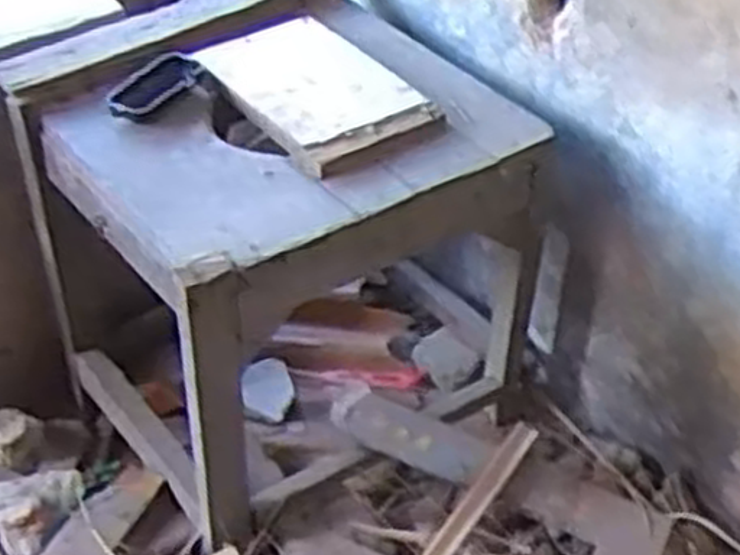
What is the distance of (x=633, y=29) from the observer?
108.4 centimetres

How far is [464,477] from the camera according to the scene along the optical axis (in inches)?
50.82

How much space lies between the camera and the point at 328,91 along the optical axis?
1209 millimetres

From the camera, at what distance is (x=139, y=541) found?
124.5cm

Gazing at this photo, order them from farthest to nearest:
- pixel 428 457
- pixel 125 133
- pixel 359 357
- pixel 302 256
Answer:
pixel 359 357 > pixel 428 457 > pixel 125 133 > pixel 302 256

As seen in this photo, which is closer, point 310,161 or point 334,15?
point 310,161

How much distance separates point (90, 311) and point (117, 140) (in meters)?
0.311

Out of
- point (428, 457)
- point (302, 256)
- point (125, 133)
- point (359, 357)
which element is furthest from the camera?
point (359, 357)

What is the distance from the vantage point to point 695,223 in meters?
1.113

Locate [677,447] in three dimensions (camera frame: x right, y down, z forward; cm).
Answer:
(34.4, 19.0, 125.2)

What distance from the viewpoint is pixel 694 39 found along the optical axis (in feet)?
3.355

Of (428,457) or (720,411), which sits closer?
(720,411)

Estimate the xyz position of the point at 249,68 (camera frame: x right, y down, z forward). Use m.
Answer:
(-0.133, -0.231, 1.243)

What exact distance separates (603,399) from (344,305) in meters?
0.385

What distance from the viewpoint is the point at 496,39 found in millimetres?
1256

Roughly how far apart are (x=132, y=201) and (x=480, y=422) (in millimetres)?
542

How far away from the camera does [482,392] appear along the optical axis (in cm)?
139.4

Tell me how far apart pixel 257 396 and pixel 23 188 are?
1.296 feet

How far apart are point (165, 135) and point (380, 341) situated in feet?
1.634

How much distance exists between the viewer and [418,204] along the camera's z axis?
3.501 ft

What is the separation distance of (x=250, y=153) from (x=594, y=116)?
0.358 meters

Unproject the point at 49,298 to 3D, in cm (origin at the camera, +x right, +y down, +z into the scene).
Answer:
(-38.2, 2.5, 136.8)

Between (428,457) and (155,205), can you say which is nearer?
(155,205)
